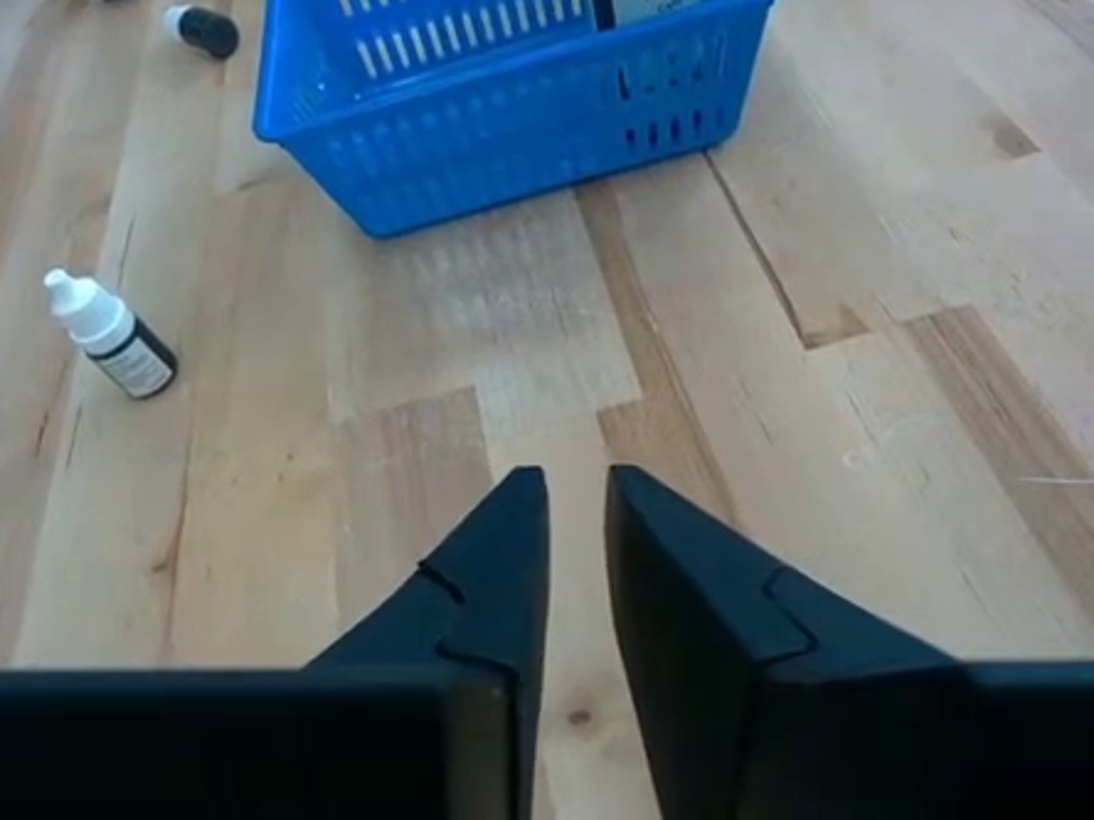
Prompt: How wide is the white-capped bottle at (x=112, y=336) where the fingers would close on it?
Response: Approx. 1.8 cm

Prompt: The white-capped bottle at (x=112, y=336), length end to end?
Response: Approx. 4.7 cm

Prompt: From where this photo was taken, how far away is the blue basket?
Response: Approx. 22.1 cm

